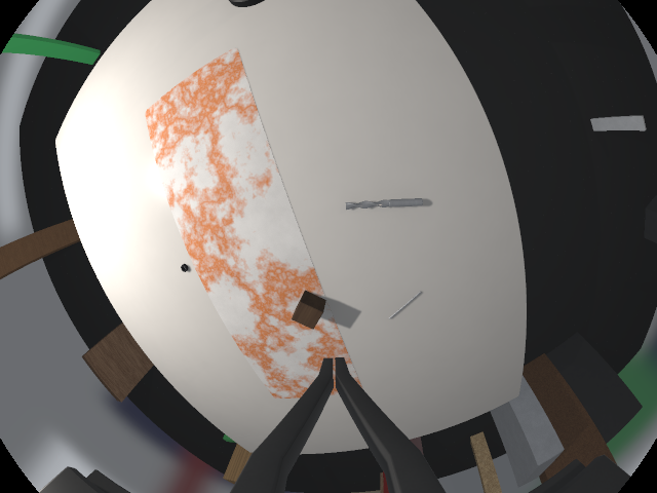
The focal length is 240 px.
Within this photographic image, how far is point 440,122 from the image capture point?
26.5 centimetres

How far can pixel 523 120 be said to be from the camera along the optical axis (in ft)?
2.78

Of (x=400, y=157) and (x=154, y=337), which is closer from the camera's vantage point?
(x=400, y=157)

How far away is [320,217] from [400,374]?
338 mm

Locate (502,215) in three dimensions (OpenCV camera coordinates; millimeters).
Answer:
(266, -48, 292)

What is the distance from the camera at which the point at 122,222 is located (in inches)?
14.49

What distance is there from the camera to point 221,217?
34.0 cm

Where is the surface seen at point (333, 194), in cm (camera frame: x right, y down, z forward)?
(0.6, -7.0, 31.3)

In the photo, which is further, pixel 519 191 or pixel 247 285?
pixel 519 191

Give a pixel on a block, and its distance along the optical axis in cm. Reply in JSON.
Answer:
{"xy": [309, 309], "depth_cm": 33.0}

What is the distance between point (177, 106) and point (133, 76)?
0.18 m

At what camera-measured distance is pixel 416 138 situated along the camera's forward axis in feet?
0.91

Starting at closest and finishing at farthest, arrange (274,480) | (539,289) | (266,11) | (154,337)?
(274,480), (266,11), (154,337), (539,289)

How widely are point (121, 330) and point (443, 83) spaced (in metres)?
2.78

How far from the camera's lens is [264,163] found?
308 mm

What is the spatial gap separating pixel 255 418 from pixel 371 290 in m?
0.52

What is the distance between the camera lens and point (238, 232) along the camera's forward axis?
0.34 metres

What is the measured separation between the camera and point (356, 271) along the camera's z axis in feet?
1.13
